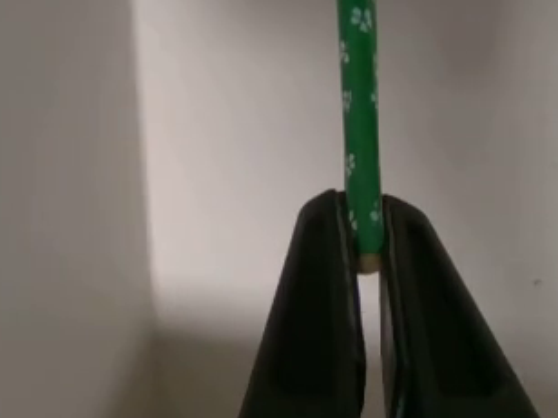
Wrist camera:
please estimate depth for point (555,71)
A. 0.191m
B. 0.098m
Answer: A.
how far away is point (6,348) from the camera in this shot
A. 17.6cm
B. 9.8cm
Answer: A.
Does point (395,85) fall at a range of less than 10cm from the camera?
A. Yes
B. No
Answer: B.
